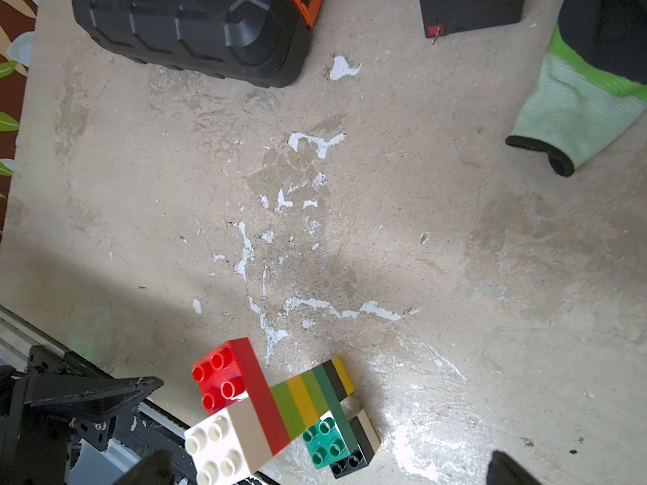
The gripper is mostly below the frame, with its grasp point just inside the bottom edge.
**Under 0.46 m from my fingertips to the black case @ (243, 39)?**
Yes.

